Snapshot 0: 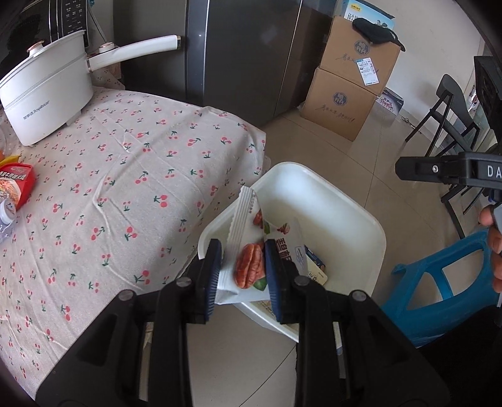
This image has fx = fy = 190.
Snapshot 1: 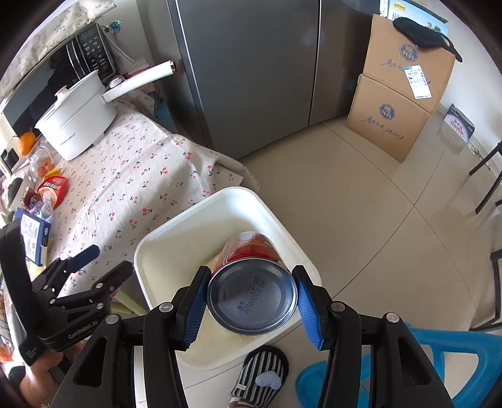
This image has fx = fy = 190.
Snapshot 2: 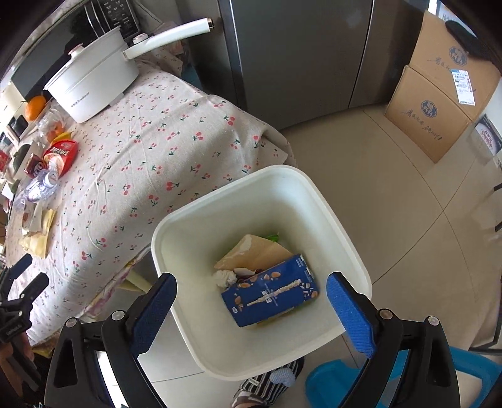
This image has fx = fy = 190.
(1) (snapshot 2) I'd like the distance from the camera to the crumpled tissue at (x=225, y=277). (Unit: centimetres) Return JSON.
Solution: {"value_cm": 37.8}
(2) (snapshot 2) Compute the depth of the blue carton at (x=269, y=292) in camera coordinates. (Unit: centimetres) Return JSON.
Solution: {"value_cm": 35.8}
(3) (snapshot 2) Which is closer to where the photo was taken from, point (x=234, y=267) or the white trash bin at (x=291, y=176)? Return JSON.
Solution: {"value": "white trash bin at (x=291, y=176)"}
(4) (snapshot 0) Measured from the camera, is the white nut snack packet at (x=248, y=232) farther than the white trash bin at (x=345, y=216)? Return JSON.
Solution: {"value": false}
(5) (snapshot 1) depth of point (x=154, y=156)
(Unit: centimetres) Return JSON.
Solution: {"value_cm": 29.0}
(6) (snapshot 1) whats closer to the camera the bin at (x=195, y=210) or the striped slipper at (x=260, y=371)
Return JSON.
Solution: {"value": "bin"}
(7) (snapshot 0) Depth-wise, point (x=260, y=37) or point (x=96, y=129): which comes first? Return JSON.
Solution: {"value": "point (x=96, y=129)"}
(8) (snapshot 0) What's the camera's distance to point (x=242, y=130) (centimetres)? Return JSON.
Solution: {"value_cm": 25.4}
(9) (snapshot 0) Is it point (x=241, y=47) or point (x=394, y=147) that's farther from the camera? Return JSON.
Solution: {"value": "point (x=394, y=147)"}
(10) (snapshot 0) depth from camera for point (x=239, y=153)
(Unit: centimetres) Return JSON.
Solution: {"value_cm": 24.8}
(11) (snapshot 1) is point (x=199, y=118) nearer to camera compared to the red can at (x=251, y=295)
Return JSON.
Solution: {"value": false}
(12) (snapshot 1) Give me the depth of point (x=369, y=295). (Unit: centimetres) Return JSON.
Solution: {"value_cm": 45.2}
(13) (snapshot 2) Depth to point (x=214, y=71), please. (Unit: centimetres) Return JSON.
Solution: {"value_cm": 48.5}
